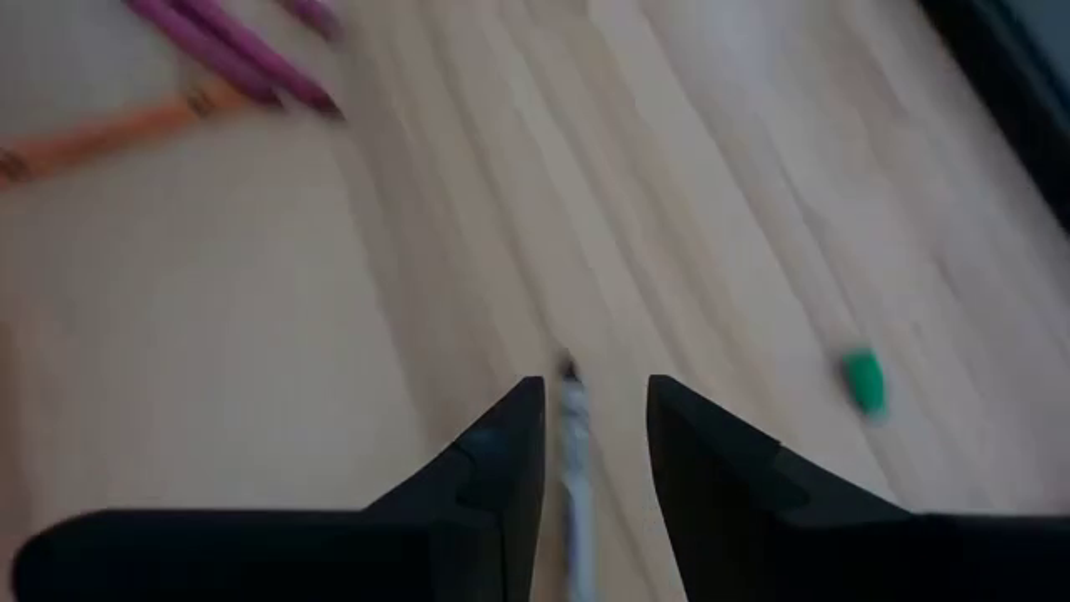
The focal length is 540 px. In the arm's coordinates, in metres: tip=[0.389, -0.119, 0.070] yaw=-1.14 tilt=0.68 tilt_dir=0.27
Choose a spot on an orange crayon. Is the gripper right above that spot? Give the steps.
Orange crayon: pixel (35, 158)
Spot straight below the gripper: (544, 427)
Offset right in the image ≈ -0.171 m
Offset up in the image ≈ 0.084 m
Image right, in the arm's axes = (cos(yaw), sin(yaw)) = (cos(-1.14), sin(-1.14)) = (0.418, -0.909)
Image up, in the arm's axes = (-sin(yaw), cos(yaw)) = (0.909, 0.418)
Move = offset right * image right + offset up * image up = -0.171 * (0.418, -0.909) + 0.084 * (0.909, 0.418) = (0.005, 0.191) m
Goal = tip + move = (0.389, -0.119) + (0.005, 0.191) = (0.394, 0.072) m
Distance to move = sqrt(0.005^2 + 0.191^2) = 0.191 m
Lined up (within 0.02 m)? 0.191 >= 0.02, so no
